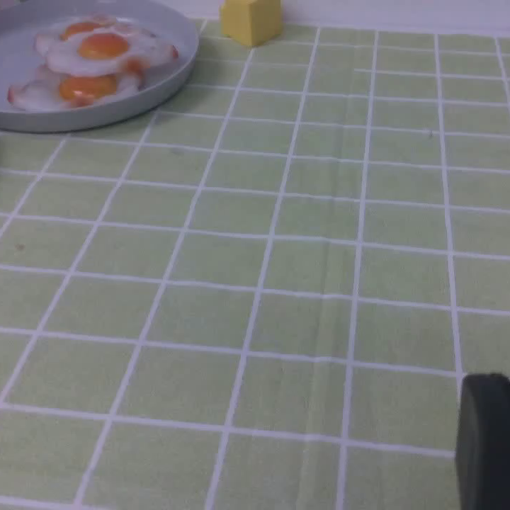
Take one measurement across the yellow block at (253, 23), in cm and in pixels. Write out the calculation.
True size ≈ 4.9 cm
Edges: (220, 23), (282, 23)
Apparent size = 282 − 220 = 62 px
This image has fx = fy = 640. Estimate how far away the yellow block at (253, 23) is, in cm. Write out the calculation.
Depth = focal length × true size / apparent size = 640 × 4.9 / 62 = 50.6 cm
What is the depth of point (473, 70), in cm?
48.0
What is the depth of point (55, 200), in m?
0.36
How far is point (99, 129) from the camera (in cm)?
41.7
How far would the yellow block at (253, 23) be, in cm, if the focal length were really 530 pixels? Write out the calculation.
Depth = focal length × true size / apparent size = 530 × 4.9 / 62 = 41.9 cm
